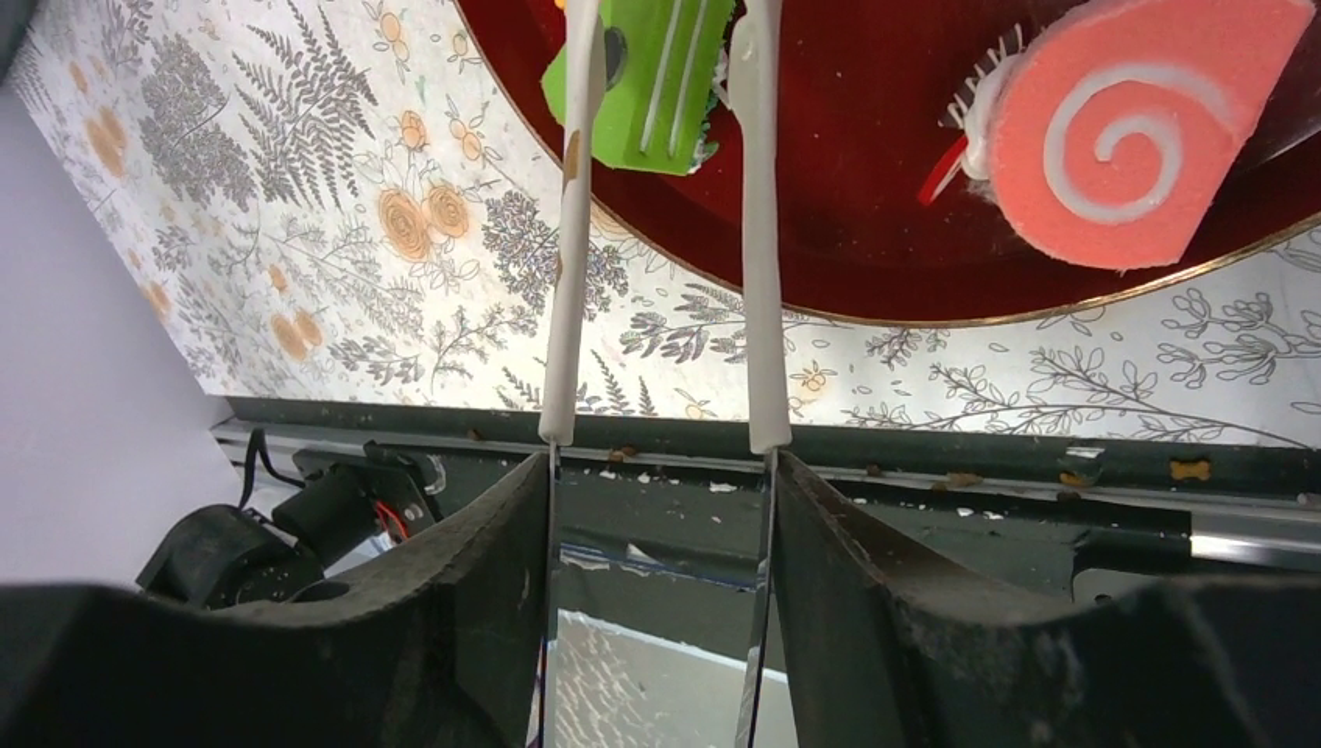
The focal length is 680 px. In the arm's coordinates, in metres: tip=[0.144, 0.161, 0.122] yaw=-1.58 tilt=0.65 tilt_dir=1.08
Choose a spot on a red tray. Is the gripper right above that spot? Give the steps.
Red tray: at (887, 261)
Spot straight below the gripper: (828, 303)
Gap right in the image ≈ 0.010 m
Gap up in the image ≈ 0.009 m
Image right, in the arm's axes = (cos(yaw), sin(yaw)) = (cos(-1.58), sin(-1.58)) = (-0.009, -1.000)
Image up, in the arm's axes = (-sin(yaw), cos(yaw)) = (1.000, -0.009)
Move = gap right × image right + gap up × image up = 0.010 × (-0.009, -1.000) + 0.009 × (1.000, -0.009) = (0.009, -0.010) m
New position = tip + move = (0.144, 0.161) + (0.009, -0.010) = (0.153, 0.151) m
Length of the move = √(0.009² + (-0.010)²) = 0.013 m
Lined up (within 0.02 m)? 0.013 < 0.02, so yes
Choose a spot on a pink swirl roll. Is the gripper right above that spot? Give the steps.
Pink swirl roll: at (1139, 86)
Spot straight below the gripper: (828, 303)
Gap right in the image ≈ 0.063 m
Gap up in the image ≈ 0.073 m
Image right, in the arm's axes = (cos(yaw), sin(yaw)) = (cos(-1.58), sin(-1.58)) = (-0.009, -1.000)
Image up, in the arm's axes = (-sin(yaw), cos(yaw)) = (1.000, -0.009)
Move = gap right × image right + gap up × image up = 0.063 × (-0.009, -1.000) + 0.073 × (1.000, -0.009) = (0.072, -0.064) m
New position = tip + move = (0.144, 0.161) + (0.072, -0.064) = (0.216, 0.097) m
Length of the move = √(0.072² + (-0.064)²) = 0.096 m
Lined up (within 0.02 m)? 0.096 ≥ 0.02, so no
